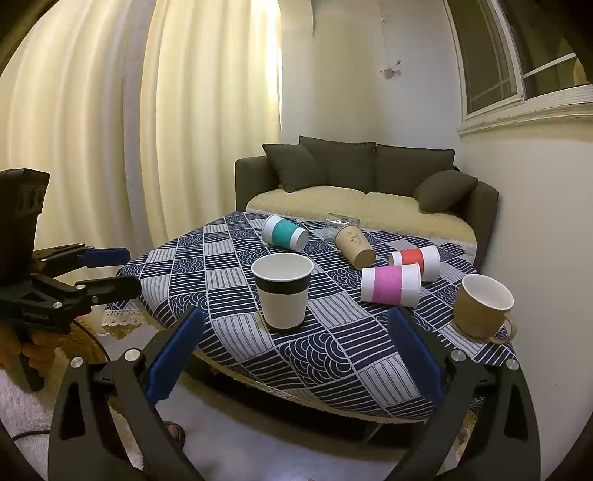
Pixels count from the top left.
**Question:** Suppose the picture is drawn on a screen starting at its bottom row. Which shows up first, the teal-banded cup at (284,233) or the tan mug?
**Answer:** the tan mug

**Question:** Reading the picture like a line of English text, which of the teal-banded cup at (284,233) or the pink-banded cup at (390,285) would you reach first?
**Answer:** the teal-banded cup

**Question:** With fake shallow focus locked on the nearest part of the scene, which of the tan mug or the teal-banded cup at (284,233) would look crisper?
**Answer:** the tan mug

**Question:** Suppose a person claims the tan mug is farther from the lens than the teal-banded cup at (284,233). Is that person right or wrong?
**Answer:** wrong

**Question:** Would pushing the tan mug toward the brown paper cup at (354,245) send it rightward in this image?
**Answer:** no

**Question:** Shove the tan mug away from the pink-banded cup at (390,285): does it go left or right in this picture?
**Answer:** right

